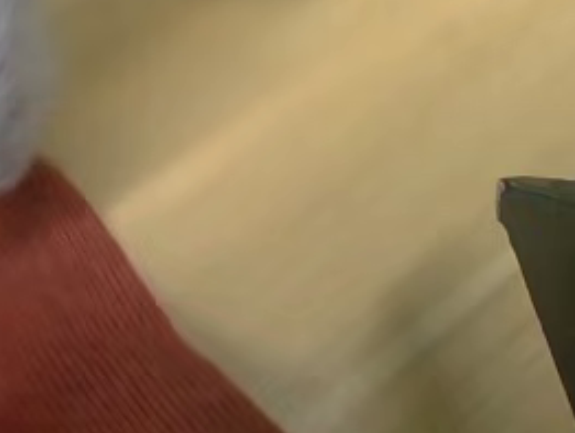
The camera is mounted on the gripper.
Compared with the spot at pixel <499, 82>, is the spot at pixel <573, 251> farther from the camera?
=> No
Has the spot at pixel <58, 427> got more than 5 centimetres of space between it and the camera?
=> Yes
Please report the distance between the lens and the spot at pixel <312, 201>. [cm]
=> Approximately 14.8 centimetres
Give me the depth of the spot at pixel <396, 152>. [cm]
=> Approximately 15.6 centimetres
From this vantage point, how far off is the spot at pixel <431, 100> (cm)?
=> Approximately 16.3 centimetres
